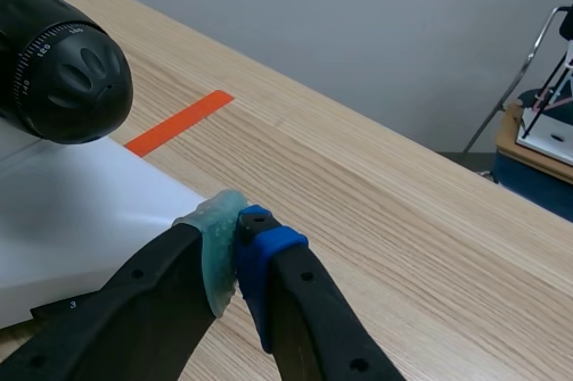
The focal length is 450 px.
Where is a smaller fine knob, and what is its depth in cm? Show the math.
Location: (89, 75)
Edges: (6, 121), (77, 10)
Size in the image = sqrt((77 - 6)^2 + (121 - 10)^2) = 132 px
Real size: about 5.1 cm
Depth = focal length * real size / size in the image = 450 * 5.1 / 132 = 17.4 cm
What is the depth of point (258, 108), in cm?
39.0
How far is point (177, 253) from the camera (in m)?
0.098
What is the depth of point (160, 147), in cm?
34.1
